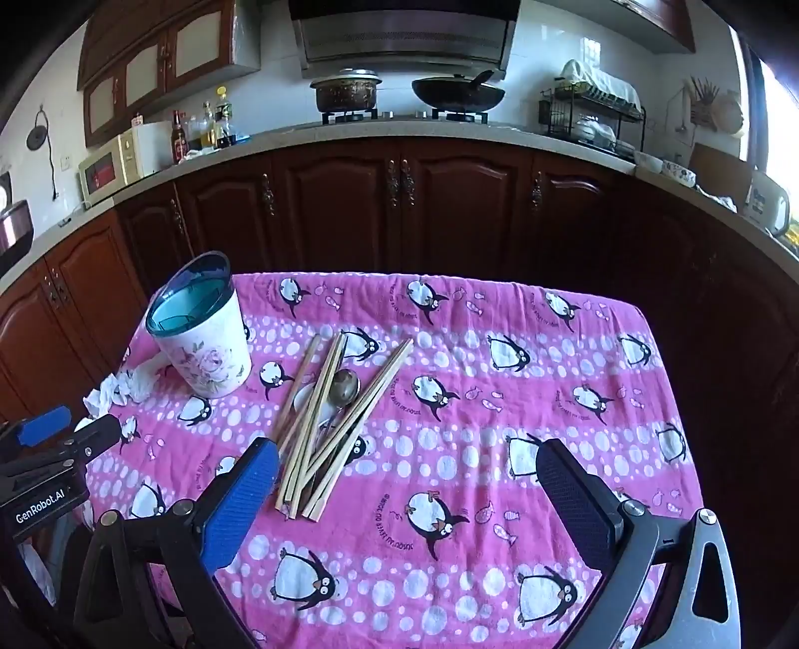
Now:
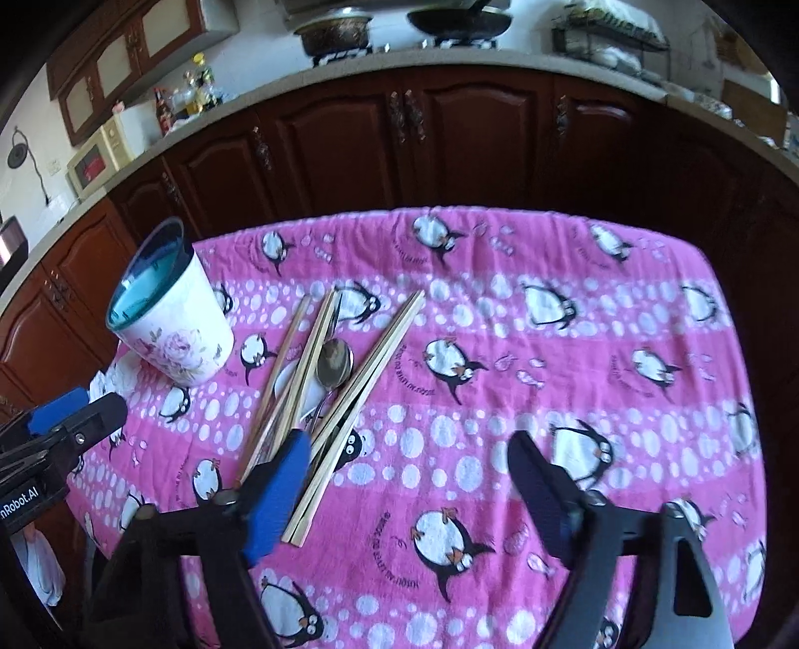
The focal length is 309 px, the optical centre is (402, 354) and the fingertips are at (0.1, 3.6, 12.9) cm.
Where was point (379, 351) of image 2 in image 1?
[378, 382]
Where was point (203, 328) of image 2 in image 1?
[234, 349]
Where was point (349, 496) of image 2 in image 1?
[356, 483]
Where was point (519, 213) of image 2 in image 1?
[489, 282]
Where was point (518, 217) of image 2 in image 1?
[488, 286]
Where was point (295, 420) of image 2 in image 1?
[314, 428]
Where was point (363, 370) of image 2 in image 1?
[366, 395]
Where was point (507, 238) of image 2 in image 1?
[478, 302]
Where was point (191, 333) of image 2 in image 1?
[225, 351]
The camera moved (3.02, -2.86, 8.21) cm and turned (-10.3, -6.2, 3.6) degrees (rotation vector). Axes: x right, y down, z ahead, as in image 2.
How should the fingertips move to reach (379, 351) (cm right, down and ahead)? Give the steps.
In image 1: (378, 382)
Lens distortion: small
With the camera's turn undone = (378, 382) rotated by (10.3, 6.2, -3.6) degrees = (412, 327)
Parallax in x = 412 - 379 = 33 px
Pixels from centre = 412 - 402 = 10 px
Depth = (focal length · move right - pixels from centre · move ahead) / parallax = (309 · 3.02 - 10 · 8.21) / 33 = (933.18 - 82.1) / 33 = 851.08 / 33 = 25.8 cm
Right of the camera = (x - centre x) · depth / focal length = (379 - 402) · 25.8 / 309 = -1.9 cm
Down from the camera = (y - centre y) · depth / focal length = (351 - 354) · 25.8 / 309 = -0.3 cm
Offset = (right, down, depth) - fingertips = (-1.9, -0.3, 25.8) - (0.1, 3.6, 12.9) = (-2.0, -3.9, 12.9) cm
Is that point where the fingertips would close? no
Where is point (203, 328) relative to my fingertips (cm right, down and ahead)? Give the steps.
In image 1: (234, 349)
Lens distortion: too large to triangulate
Estimated depth ≈ 25.0 cm
Right of the camera ≈ -19.1 cm
Down from the camera ≈ -2.5 cm
Offset = (right, down, depth) - fingertips = (-19.1, -2.5, 25.0) - (0.1, 3.6, 12.9) = (-19.2, -6.1, 12.1) cm
Is that point where the fingertips would close? no
